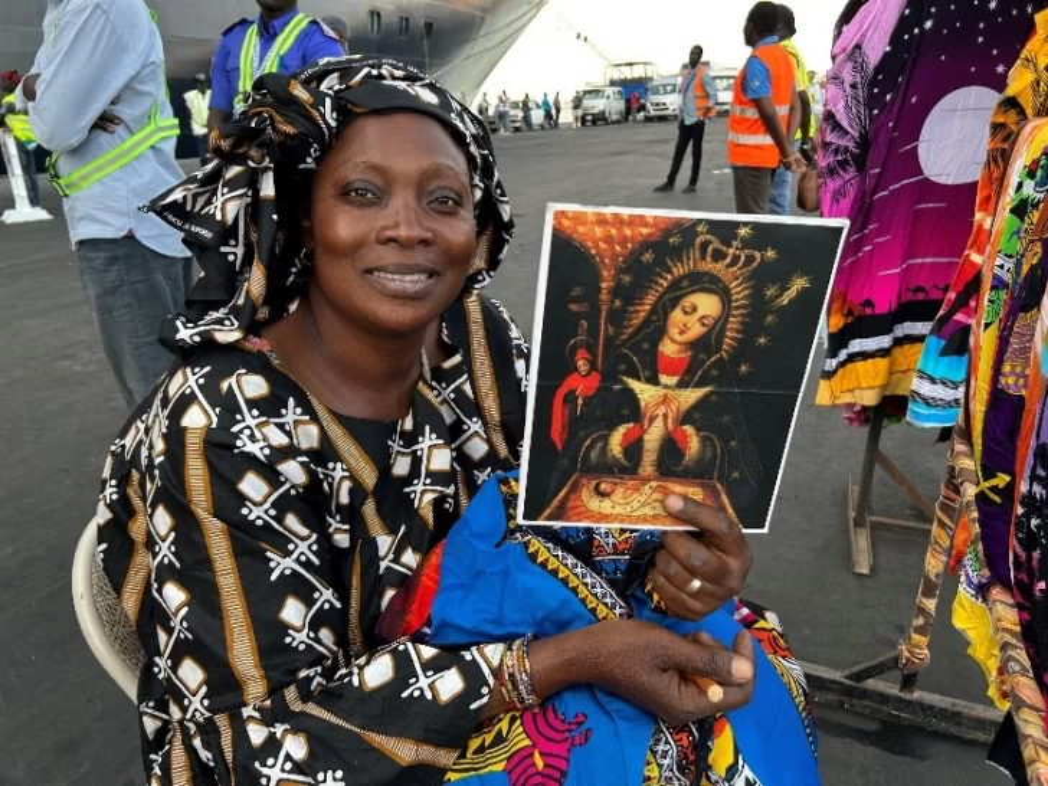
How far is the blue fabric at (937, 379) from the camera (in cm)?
176.2
